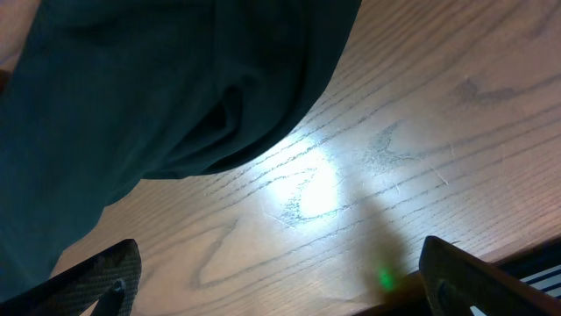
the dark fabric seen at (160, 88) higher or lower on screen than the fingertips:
higher
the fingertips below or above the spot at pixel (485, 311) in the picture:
above
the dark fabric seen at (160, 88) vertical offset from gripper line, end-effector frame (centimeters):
3.3 up
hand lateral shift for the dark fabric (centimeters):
8.2 to the left
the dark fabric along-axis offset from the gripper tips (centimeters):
12.6
